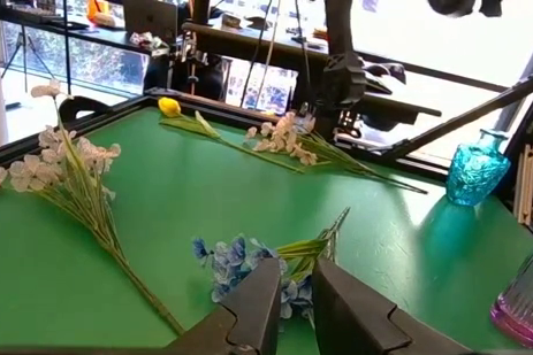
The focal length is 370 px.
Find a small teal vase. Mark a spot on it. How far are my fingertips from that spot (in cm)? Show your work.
Where the fingertips would meet: at (296, 275), depth ≈ 11.0 cm
Small teal vase: at (480, 166), depth ≈ 63.0 cm
Forward = object depth - fingertip depth = 63.0 - 11.0 = 52.0 cm
Right of the fingertips ≈ 36.2 cm
Down from the fingertips ≈ -9.5 cm
Distance = √(forward² + right² + down²) = √(52.0² + 36.2² + (-9.5)²) = 64.1 cm
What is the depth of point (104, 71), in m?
2.692
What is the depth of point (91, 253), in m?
0.363
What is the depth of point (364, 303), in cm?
7.4
